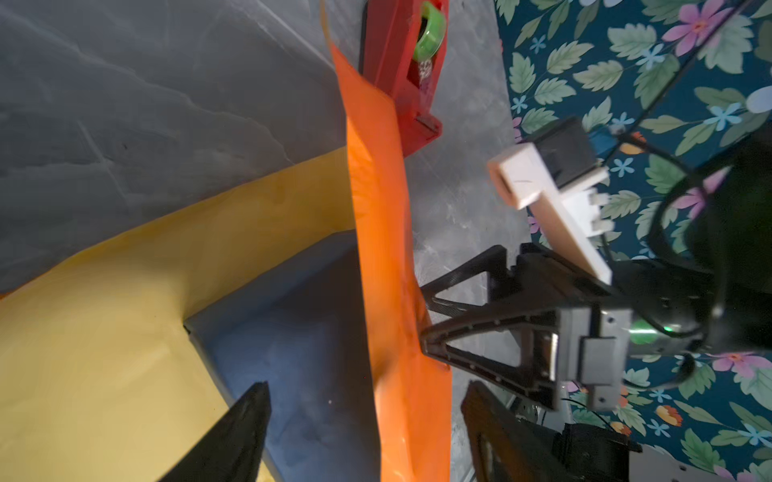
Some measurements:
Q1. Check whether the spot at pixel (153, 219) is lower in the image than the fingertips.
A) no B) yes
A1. A

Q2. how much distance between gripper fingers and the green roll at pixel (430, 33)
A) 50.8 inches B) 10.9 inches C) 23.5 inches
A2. B

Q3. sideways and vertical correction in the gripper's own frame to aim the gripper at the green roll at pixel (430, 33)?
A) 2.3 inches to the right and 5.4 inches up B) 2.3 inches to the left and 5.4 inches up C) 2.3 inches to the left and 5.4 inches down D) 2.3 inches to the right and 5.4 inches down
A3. A

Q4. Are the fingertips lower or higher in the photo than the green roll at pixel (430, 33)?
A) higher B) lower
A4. B

